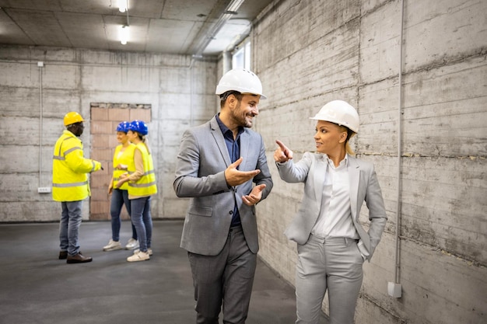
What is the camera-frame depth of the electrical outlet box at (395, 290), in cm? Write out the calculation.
Edges: (394, 282), (394, 298)
Physical size across the line of sight ≈ 9.8 cm
Size in pixels = 298 - 282 = 16 px
Focal length ≈ 440 px
Distance = focal length * physical size / size in pixels = 440 * 9.8 / 16 = 269.5 cm
